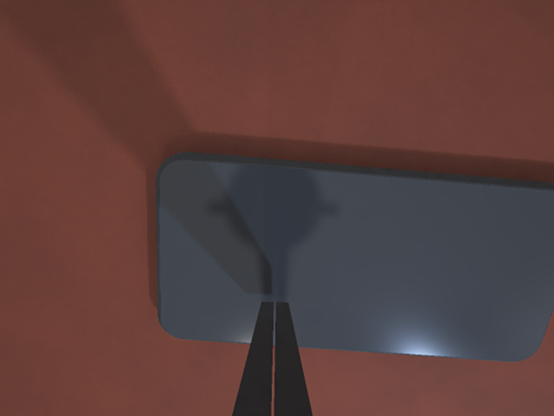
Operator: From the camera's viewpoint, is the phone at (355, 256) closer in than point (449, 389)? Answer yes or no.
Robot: yes
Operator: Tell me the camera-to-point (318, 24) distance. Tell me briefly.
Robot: Point (318, 24) sits 11.5 centimeters from the camera.
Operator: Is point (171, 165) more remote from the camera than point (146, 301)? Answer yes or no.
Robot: no
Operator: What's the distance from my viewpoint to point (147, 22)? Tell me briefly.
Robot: The range from the camera to point (147, 22) is 11.4 centimeters.
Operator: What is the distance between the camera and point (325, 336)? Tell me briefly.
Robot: Measured from the camera, point (325, 336) is 14.0 centimeters away.
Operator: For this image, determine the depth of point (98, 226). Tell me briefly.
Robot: The camera sees point (98, 226) at a depth of 13.5 centimeters.
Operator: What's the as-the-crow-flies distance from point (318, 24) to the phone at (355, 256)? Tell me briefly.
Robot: The distance of point (318, 24) from the phone at (355, 256) is about 8.2 centimeters.
